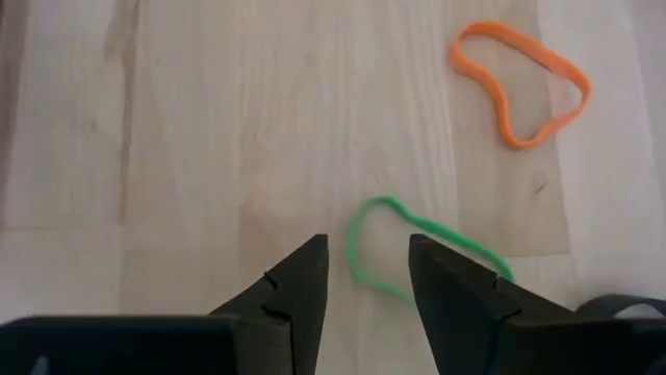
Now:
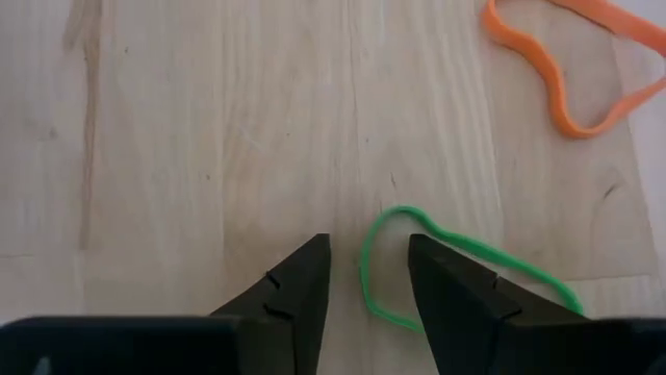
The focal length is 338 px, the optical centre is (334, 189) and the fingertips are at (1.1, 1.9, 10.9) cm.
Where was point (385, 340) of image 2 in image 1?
[369, 302]
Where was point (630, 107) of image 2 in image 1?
[556, 127]
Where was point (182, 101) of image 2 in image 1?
[206, 106]
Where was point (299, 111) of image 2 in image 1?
[302, 119]
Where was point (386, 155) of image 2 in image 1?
[371, 156]
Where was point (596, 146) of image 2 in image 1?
[530, 155]
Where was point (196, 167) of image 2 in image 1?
[216, 160]
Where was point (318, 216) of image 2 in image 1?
[316, 202]
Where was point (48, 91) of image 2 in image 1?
[90, 90]
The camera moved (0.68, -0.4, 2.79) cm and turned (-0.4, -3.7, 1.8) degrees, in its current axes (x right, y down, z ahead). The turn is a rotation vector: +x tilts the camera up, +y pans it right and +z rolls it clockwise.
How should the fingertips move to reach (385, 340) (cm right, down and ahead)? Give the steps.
In image 1: (369, 302)
Lens distortion: small
Corrected for the turn = (369, 302) rotated by (0.4, 3.7, -1.8) degrees = (395, 299)
Parallax in y = 299 - 340 = -41 px
Pixels from centre = 299 - 189 = 110 px
Depth = (focal length * move down - pixels from centre * move ahead) / parallax = (338 * (-0.4) - 110 * 2.79) / (-41) = (-135.2 - 306.9) / (-41) = -442.1 / (-41) = 10.8 cm
Right of the camera = (x - centre x) * depth / focal length = (385 - 334) * 10.8 / 338 = 1.6 cm
Down from the camera = (y - centre y) * depth / focal length = (340 - 189) * 10.8 / 338 = 4.8 cm
From the fingertips = (right, down, depth) - fingertips = (1.6, 4.8, 10.8) - (1.1, 1.9, 10.9) = (0.5, 2.9, -0.1) cm
Between the fingers? no
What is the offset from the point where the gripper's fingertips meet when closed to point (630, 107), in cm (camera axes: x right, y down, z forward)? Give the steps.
In image 1: (556, 127)
Lens distortion: small
Corrected for the turn = (556, 127) rotated by (0.4, 3.7, -1.8) degrees = (587, 114)
Parallax in x = 587 - 630 = -43 px
Pixels from centre = 587 - 334 = 253 px
Depth = (focal length * move right - pixels from centre * move ahead) / parallax = (338 * 0.68 - 253 * 2.79) / (-43) = (229.84 - 705.87) / (-43) = -476.03 / (-43) = 11.1 cm
Right of the camera = (x - centre x) * depth / focal length = (630 - 334) * 11.1 / 338 = 9.7 cm
Down from the camera = (y - centre y) * depth / focal length = (107 - 189) * 11.1 / 338 = -2.7 cm
From the fingertips = (right, down, depth) - fingertips = (9.7, -2.7, 11.1) - (1.1, 1.9, 10.9) = (8.6, -4.6, 0.2) cm
Between the fingers? no
